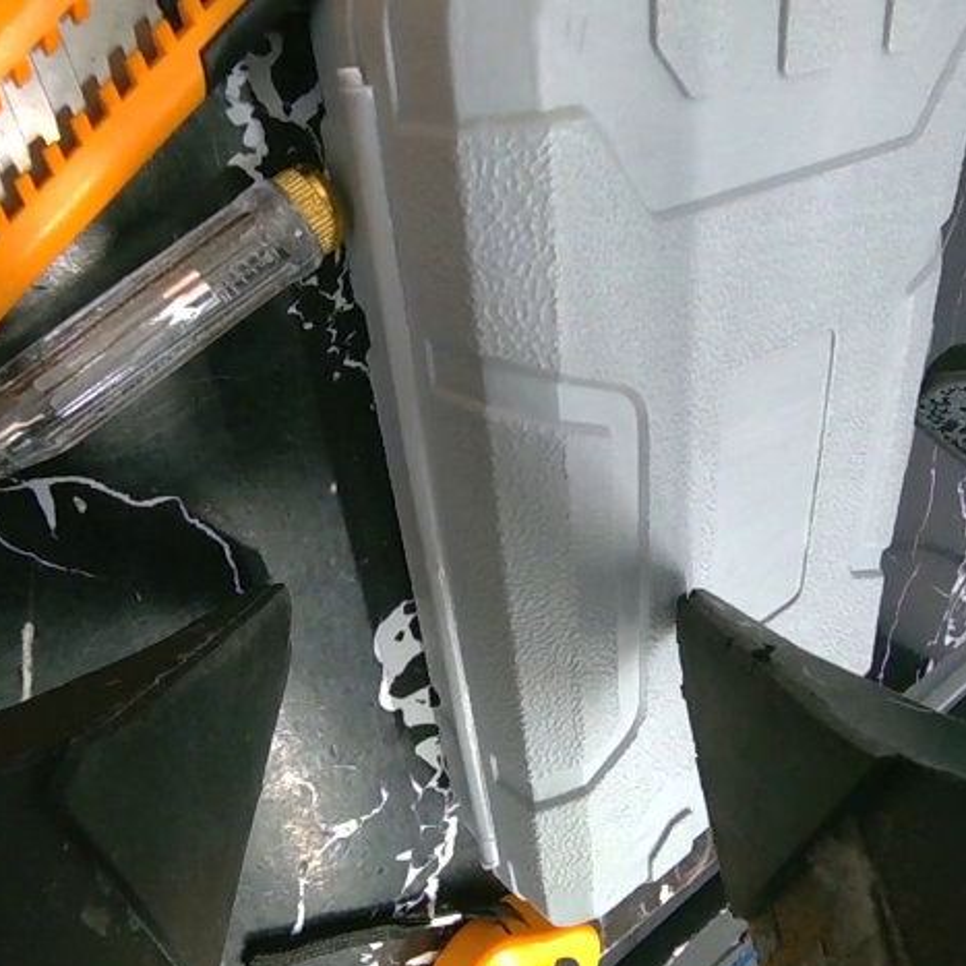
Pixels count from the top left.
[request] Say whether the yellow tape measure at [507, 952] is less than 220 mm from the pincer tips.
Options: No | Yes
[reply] Yes
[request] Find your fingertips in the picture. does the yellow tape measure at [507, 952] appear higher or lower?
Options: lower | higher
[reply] lower
